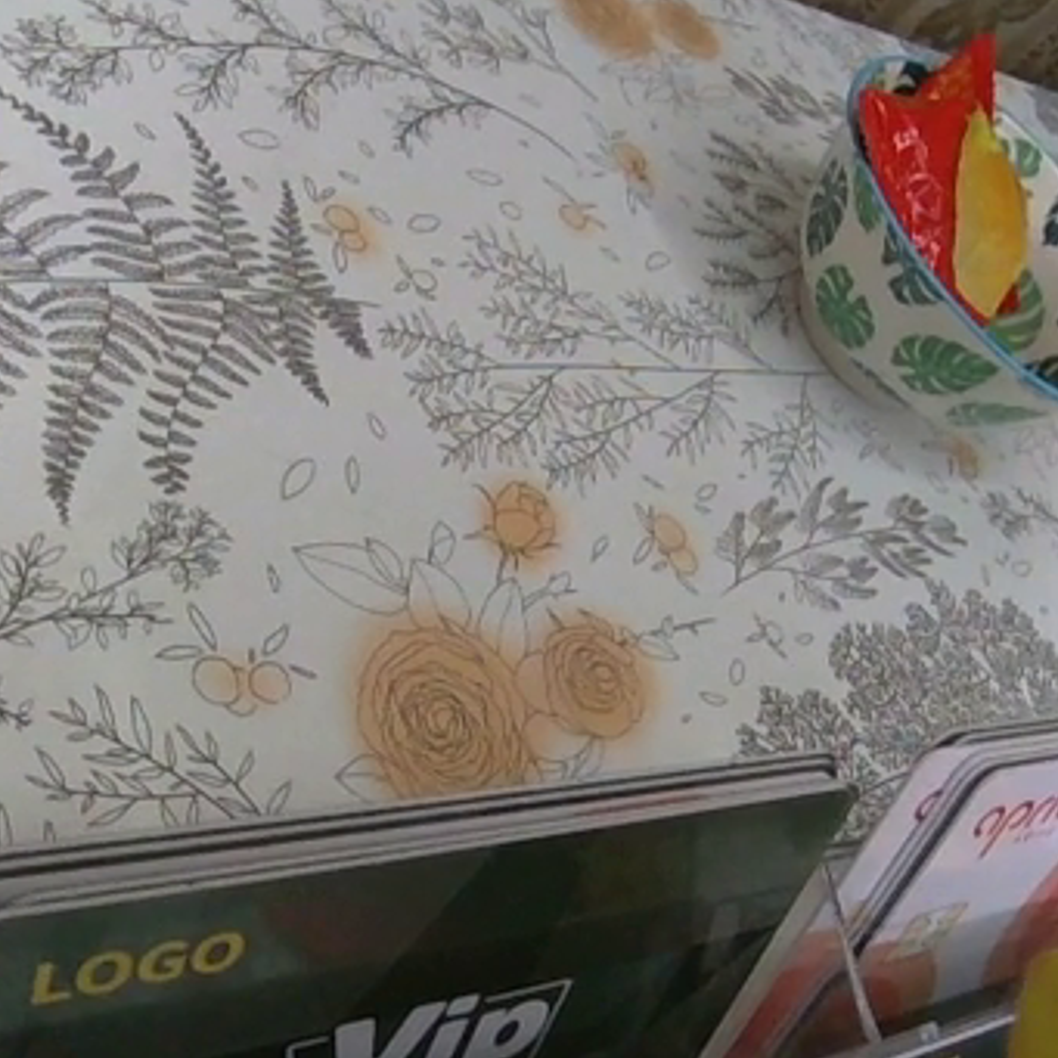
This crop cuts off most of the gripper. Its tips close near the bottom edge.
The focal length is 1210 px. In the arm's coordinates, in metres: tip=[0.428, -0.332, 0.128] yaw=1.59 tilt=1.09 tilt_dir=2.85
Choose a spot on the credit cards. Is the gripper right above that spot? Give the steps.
Credit cards: pixel (376, 1031)
Going straight down, the gripper lands at: (373, 1037)
Error right in the picture ≈ 0.001 m
Error up in the picture ≈ 0.001 m
Picture right, in the arm's axes = (cos(yaw), sin(yaw)) = (cos(1.59), sin(1.59)) = (-0.019, 1.000)
Picture up, in the arm's axes = (-sin(yaw), cos(yaw)) = (-1.000, -0.019)
Move = error right × picture right + error up × picture up = 0.001 × (-0.019, 1.000) + 0.001 × (-1.000, -0.019) = (-0.001, 0.001) m
New position = tip + move = (0.428, -0.332) + (-0.001, 0.001) = (0.427, -0.331) m
Length of the move = √((-0.001)² + 0.001²) = 0.001 m
Lined up (within 0.02 m)? 0.001 < 0.02, so yes
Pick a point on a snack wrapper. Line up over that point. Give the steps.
Snack wrapper: pixel (950, 178)
Going straight down, the gripper lands at: (373, 1037)
Error right in the picture ≈ 0.191 m
Error up in the picture ≈ 0.238 m
Picture right, in the arm's axes = (cos(yaw), sin(yaw)) = (cos(1.59), sin(1.59)) = (-0.019, 1.000)
Picture up, in the arm's axes = (-sin(yaw), cos(yaw)) = (-1.000, -0.019)
Move = error right × picture right + error up × picture up = 0.191 × (-0.019, 1.000) + 0.238 × (-1.000, -0.019) = (-0.242, 0.186) m
New position = tip + move = (0.428, -0.332) + (-0.242, 0.186) = (0.186, -0.146) m
Length of the move = √((-0.242)² + 0.186²) = 0.305 m
Lined up before moving (within 0.02 m)? 0.305 ≥ 0.02, so no
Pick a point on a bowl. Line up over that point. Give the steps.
Bowl: pixel (873, 333)
Going straight down, the gripper lands at: (373, 1037)
Error right in the picture ≈ 0.189 m
Error up in the picture ≈ 0.210 m
Picture right, in the arm's axes = (cos(yaw), sin(yaw)) = (cos(1.59), sin(1.59)) = (-0.019, 1.000)
Picture up, in the arm's axes = (-sin(yaw), cos(yaw)) = (-1.000, -0.019)
Move = error right × picture right + error up × picture up = 0.189 × (-0.019, 1.000) + 0.210 × (-1.000, -0.019) = (-0.214, 0.185) m
New position = tip + move = (0.428, -0.332) + (-0.214, 0.185) = (0.214, -0.147) m
Length of the move = √((-0.214)² + 0.185²) = 0.283 m
Lined up before moving (within 0.02 m)? 0.283 ≥ 0.02, so no
